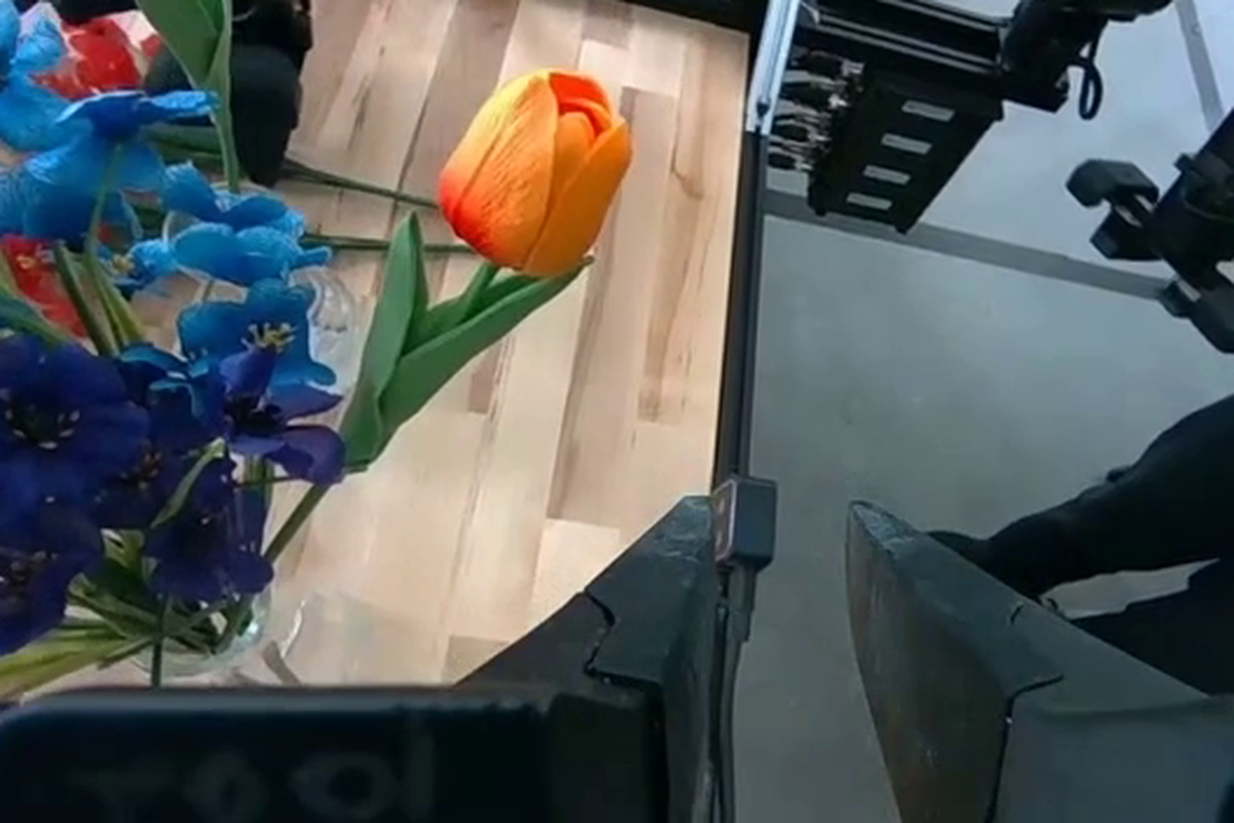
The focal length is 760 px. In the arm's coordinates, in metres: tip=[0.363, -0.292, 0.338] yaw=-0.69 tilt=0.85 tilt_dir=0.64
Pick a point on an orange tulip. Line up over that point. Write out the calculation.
Orange tulip: at (536, 167)
Where the gripper would land: (572, 724)
Gap right in the image ≈ -0.044 m
Gap up in the image ≈ 0.077 m
Image right, in the arm's axes = (cos(yaw), sin(yaw)) = (cos(-0.69), sin(-0.69)) = (0.771, -0.637)
Image up, in the arm's axes = (-sin(yaw), cos(yaw)) = (0.637, 0.771)
Move = gap right * image right + gap up * image up = -0.044 * (0.771, -0.637) + 0.077 * (0.637, 0.771) = (0.015, 0.087) m
Goal = tip + move = (0.363, -0.292) + (0.015, 0.087) = (0.378, -0.205) m
Distance to move = sqrt(0.015^2 + 0.087^2) = 0.088 m
Lined up already (within 0.02 m)? 0.088 >= 0.02, so no
